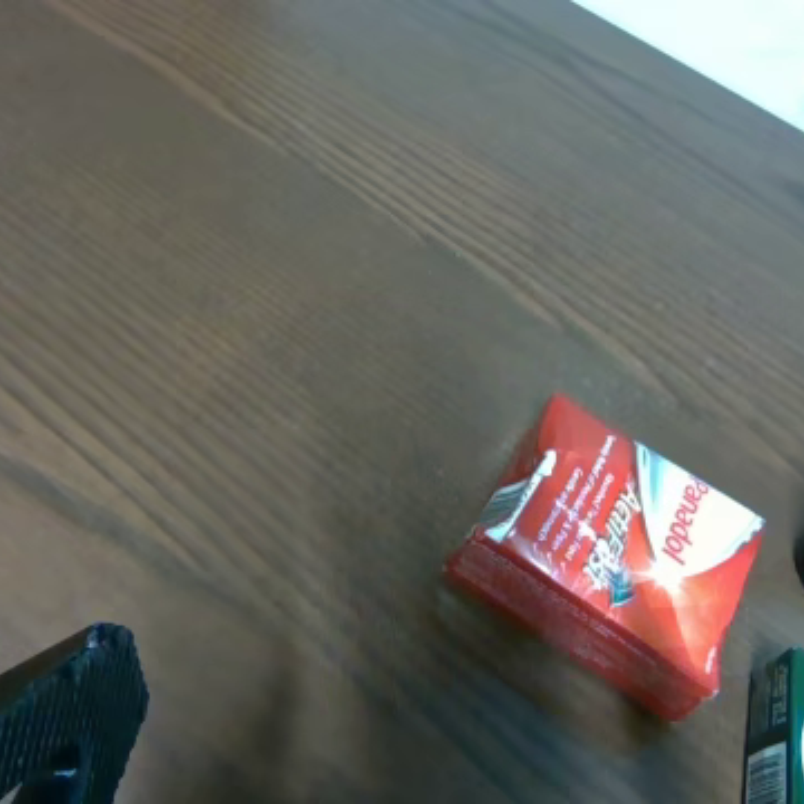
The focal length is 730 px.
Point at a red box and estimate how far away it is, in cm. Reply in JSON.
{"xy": [608, 550], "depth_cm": 21.9}
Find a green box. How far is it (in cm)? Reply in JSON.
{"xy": [791, 771], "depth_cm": 20.2}
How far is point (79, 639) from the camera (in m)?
0.08
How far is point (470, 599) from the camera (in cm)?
23.3
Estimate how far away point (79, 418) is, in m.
0.23
